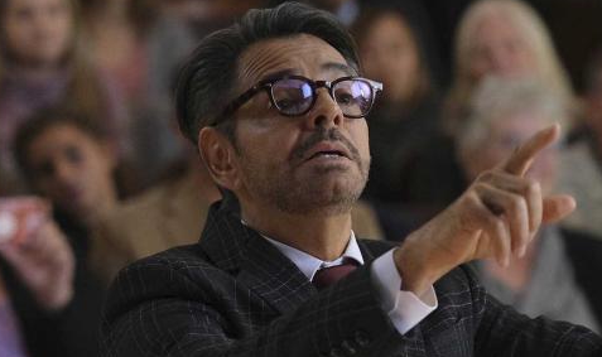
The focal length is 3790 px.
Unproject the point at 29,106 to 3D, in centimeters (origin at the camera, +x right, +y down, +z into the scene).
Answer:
(-73, -19, 1022)

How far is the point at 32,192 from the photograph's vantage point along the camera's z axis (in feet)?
28.8

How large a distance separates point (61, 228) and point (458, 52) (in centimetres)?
250

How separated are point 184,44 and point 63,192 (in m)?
2.39

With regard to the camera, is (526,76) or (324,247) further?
(526,76)

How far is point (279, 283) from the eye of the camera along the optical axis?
4032mm

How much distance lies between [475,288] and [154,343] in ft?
1.89

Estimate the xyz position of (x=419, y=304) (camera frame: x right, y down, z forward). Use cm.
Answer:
(11, 12, 352)

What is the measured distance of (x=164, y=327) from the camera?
3849 millimetres

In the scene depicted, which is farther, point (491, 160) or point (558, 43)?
point (558, 43)

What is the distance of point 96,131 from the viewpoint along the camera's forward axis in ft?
30.2

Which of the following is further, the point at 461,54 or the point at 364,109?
the point at 461,54

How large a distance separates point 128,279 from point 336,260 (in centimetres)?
25

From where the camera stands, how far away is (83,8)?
442 inches

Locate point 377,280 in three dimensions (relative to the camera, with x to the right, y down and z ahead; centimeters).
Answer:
(7, 9, 351)

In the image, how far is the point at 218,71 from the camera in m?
4.16

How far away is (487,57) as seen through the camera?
35.0 feet

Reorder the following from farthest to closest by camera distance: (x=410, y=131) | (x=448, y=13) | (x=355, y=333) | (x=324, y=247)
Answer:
(x=448, y=13)
(x=410, y=131)
(x=324, y=247)
(x=355, y=333)

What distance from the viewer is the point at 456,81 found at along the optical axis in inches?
430

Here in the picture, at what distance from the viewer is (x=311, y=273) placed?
4.09 meters

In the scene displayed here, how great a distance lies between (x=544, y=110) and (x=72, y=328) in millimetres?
1746

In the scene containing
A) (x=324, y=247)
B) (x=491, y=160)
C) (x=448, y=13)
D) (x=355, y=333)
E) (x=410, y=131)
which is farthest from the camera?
(x=448, y=13)

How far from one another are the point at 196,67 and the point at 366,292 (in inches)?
30.7
